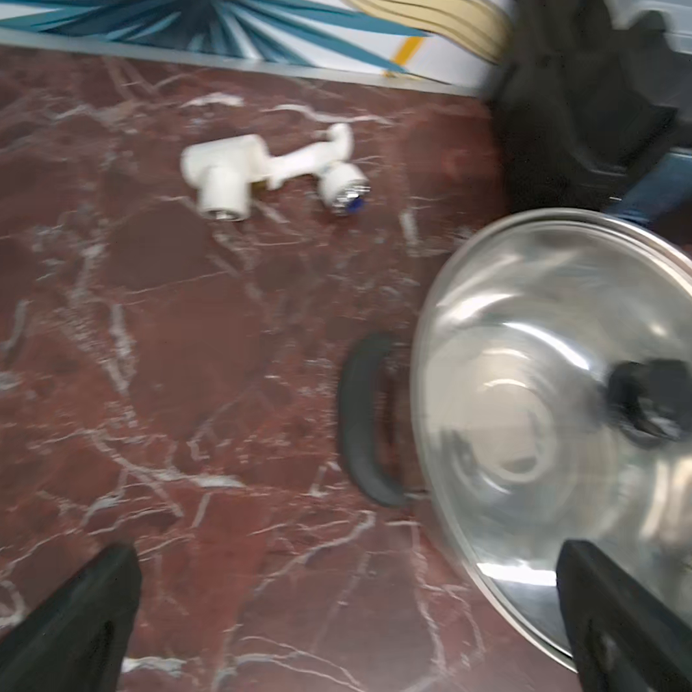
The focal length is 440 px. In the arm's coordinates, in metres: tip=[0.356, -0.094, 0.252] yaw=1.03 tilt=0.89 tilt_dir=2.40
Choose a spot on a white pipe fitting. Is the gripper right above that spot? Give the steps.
White pipe fitting: pixel (270, 173)
Going straight down, the gripper lands at: (270, 523)
Offset right in the image: about -0.017 m
Offset up in the image: about 0.258 m
Image right, in the arm's axes = (cos(yaw), sin(yaw)) = (cos(1.03), sin(1.03)) = (0.515, 0.857)
Image up, in the arm's axes = (-sin(yaw), cos(yaw)) = (-0.857, 0.515)
Move = offset right * image right + offset up * image up = -0.017 * (0.515, 0.857) + 0.258 * (-0.857, 0.515) = (-0.230, 0.118) m
New position = tip + move = (0.356, -0.094) + (-0.230, 0.118) = (0.126, 0.024) m
Distance to move = sqrt((-0.230)^2 + 0.118^2) = 0.259 m
Lined up (within 0.02 m)? 0.259 >= 0.02, so no
